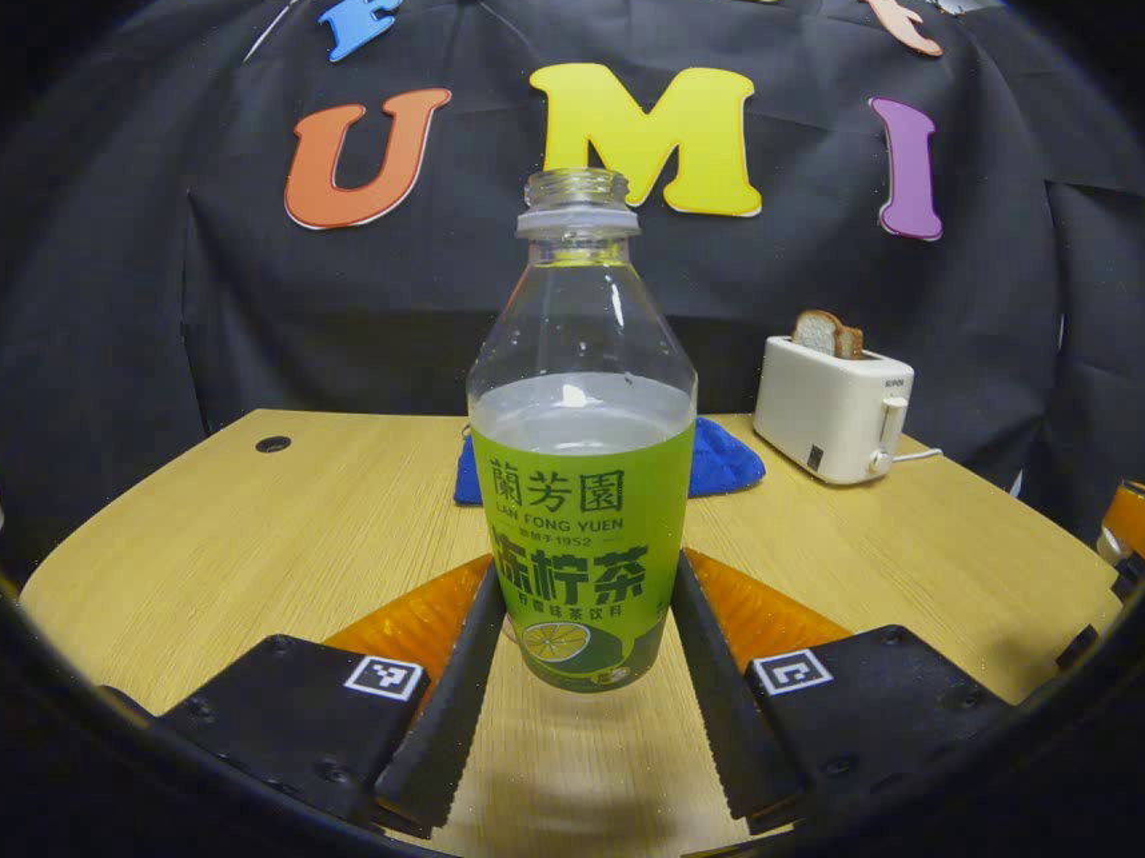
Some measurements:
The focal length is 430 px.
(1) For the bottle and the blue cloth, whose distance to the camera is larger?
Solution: The blue cloth
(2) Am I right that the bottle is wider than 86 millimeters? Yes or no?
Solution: No
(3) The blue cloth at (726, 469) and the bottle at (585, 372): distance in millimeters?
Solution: 372 millimeters
